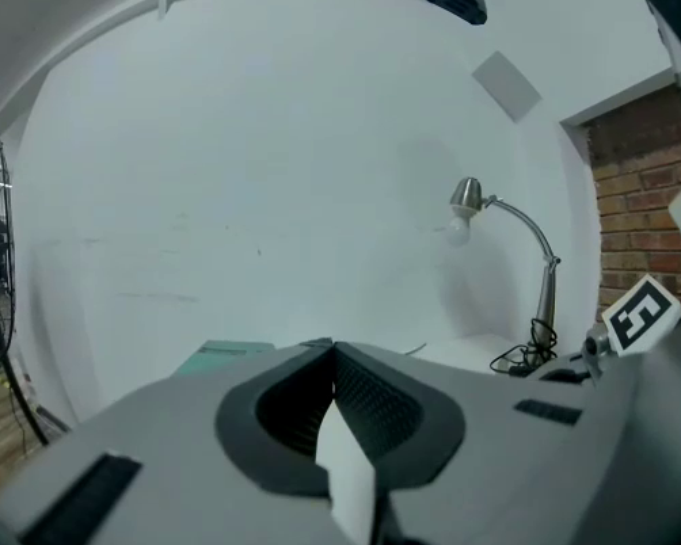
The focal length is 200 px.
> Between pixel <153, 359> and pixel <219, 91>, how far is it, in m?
0.762 metres
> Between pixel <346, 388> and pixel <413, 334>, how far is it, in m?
0.459 metres
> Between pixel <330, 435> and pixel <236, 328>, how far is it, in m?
0.310 metres
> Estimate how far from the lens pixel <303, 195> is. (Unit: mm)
433 millimetres
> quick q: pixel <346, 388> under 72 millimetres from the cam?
no
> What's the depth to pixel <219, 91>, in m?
0.368 metres
